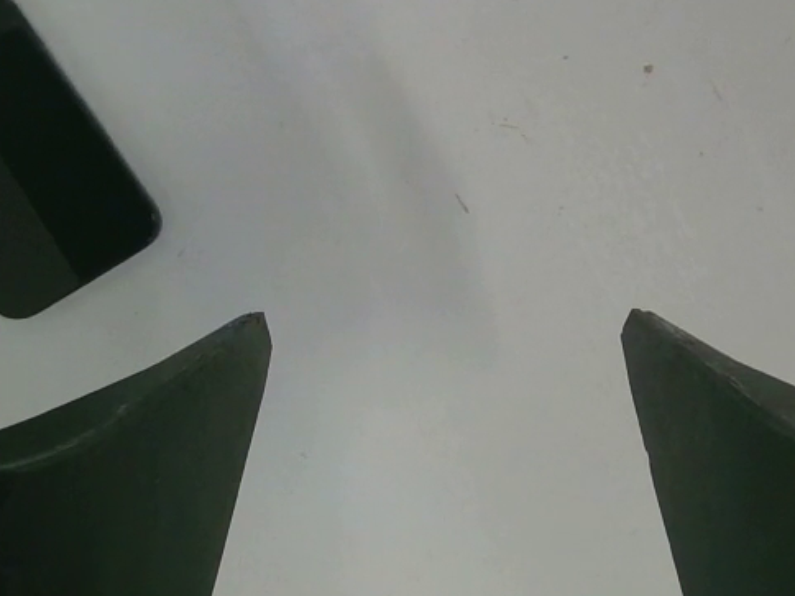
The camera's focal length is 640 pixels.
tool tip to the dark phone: 18.4 cm
